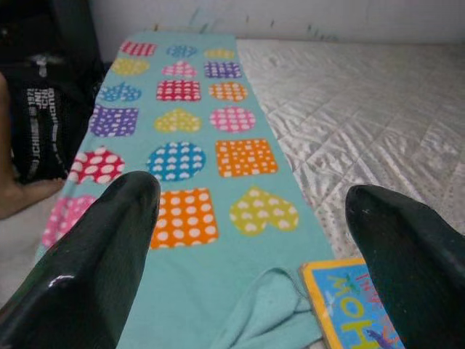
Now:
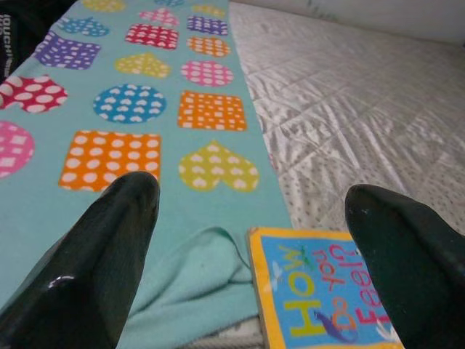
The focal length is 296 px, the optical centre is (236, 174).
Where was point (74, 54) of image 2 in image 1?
[119, 121]
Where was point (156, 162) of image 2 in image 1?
[211, 214]
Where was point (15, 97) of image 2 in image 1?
[85, 172]
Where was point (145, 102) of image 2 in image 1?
[188, 158]
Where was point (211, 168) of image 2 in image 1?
[256, 212]
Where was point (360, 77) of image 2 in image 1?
[369, 97]
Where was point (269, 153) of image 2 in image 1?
[302, 189]
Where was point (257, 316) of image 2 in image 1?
[322, 339]
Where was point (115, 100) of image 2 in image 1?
[162, 160]
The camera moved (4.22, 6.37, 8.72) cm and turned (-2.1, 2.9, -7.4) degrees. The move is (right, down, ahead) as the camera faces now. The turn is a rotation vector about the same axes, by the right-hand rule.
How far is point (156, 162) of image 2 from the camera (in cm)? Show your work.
In image 1: (211, 214)
Lens distortion: small
Without the rotation = (211, 214) rotated by (2.1, -2.9, 7.4) degrees = (192, 199)
Disparity in y = 199 − 162 = 37 px
Pixels from centre = 199 − 174 = 25 px
Depth = (focal length × move down − pixels from centre × move ahead) ÷ disparity = (296 × 6.37 − 25 × 8.72) ÷ 37 = (1885.52 − 218) ÷ 37 = 1667.52 ÷ 37 = 45.1 cm
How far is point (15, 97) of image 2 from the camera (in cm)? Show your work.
In image 1: (85, 172)
Lens distortion: small
Without the rotation = (85, 172) rotated by (2.1, -2.9, 7.4) degrees = (68, 140)
Disparity in x = 68 − 15 = 53 px
Pixels from centre = 68 − 236 = -168 px
Depth = (focal length × move right − pixels from centre × move ahead) ÷ disparity = (296 × 4.22 − (-168) × 8.72) ÷ 53 = (1249.12 − (-1464.96)) ÷ 53 = 2714.08 ÷ 53 = 51.2 cm
